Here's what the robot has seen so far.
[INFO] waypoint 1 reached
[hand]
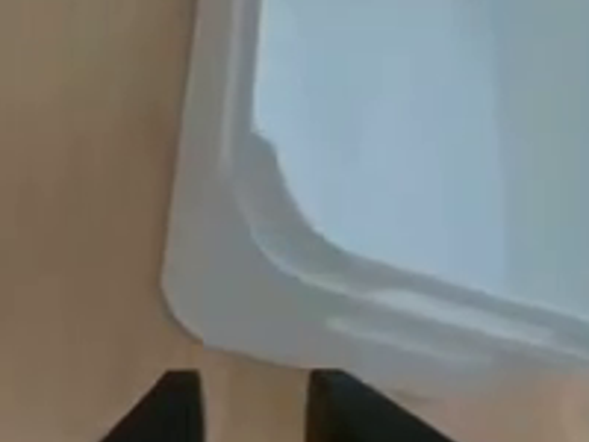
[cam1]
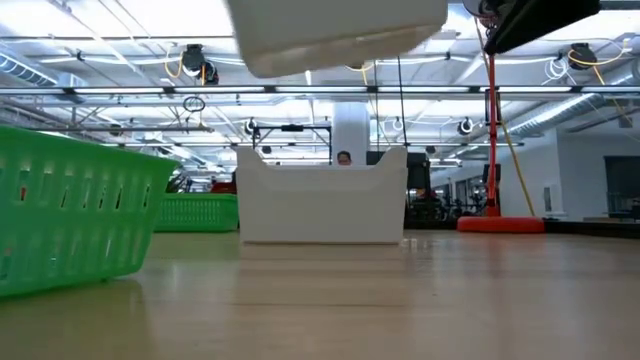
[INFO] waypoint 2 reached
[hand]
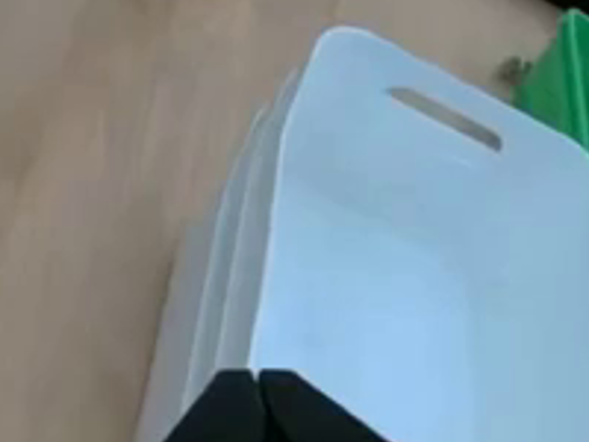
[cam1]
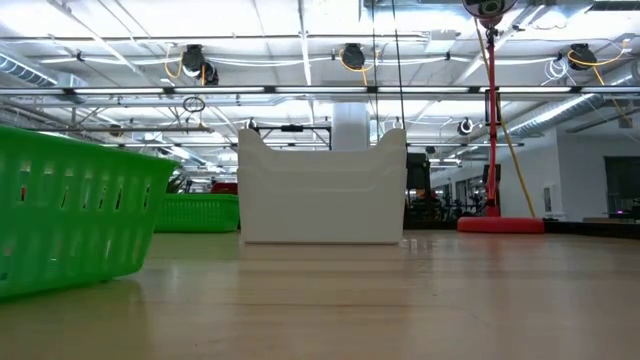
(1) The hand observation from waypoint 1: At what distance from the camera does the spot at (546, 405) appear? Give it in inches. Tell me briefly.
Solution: It's roughly 14.8 in from the lens.
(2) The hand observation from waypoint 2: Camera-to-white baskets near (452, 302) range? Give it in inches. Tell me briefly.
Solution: About 16.8 in from the camera.
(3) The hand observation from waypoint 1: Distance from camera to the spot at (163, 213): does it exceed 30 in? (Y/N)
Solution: N.
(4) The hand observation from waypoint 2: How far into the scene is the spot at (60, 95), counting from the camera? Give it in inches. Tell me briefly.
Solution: 16.9 in, roughly.
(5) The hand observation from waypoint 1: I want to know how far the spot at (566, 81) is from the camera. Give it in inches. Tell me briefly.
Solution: Roughly 14.3 in.
